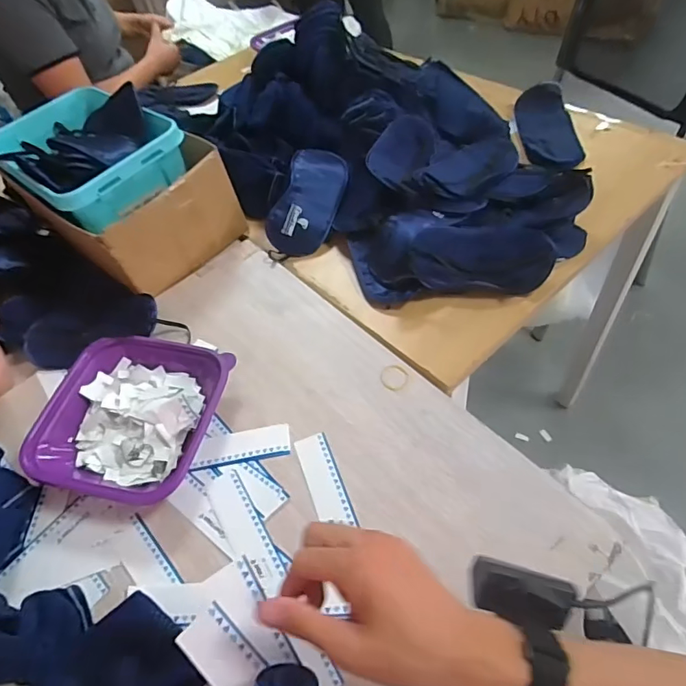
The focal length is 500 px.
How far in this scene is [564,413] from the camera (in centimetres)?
141.9

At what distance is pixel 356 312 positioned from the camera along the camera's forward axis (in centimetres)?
64.4

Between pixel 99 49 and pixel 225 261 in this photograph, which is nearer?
pixel 225 261

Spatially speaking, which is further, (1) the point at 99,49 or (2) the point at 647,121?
(2) the point at 647,121

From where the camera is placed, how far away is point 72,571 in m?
0.48

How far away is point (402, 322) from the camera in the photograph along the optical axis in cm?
61.9

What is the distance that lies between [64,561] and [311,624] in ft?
1.04

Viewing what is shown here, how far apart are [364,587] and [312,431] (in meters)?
0.25

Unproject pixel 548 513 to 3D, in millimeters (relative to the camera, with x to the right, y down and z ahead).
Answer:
(191, 159, 462)

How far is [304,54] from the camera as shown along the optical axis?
818 mm

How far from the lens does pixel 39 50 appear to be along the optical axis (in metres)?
1.07

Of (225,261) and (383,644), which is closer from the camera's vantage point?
(383,644)

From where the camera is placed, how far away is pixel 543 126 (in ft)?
2.74

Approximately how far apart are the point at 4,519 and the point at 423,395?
44.0 cm

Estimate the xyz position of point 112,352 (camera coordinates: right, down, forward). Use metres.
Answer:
(-0.278, 0.011, 0.598)

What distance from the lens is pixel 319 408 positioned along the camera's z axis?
0.56m

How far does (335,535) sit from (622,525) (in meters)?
0.73

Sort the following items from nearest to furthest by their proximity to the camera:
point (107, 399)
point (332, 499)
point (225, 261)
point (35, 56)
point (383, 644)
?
point (383, 644) → point (332, 499) → point (107, 399) → point (225, 261) → point (35, 56)

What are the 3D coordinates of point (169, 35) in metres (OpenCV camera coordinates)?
(-0.460, -0.817, 1.316)

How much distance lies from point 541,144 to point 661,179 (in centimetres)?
18.5

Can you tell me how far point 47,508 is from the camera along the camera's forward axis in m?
0.52

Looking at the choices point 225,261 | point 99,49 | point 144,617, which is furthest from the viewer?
point 99,49

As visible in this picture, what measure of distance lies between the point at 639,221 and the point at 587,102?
130.9 centimetres
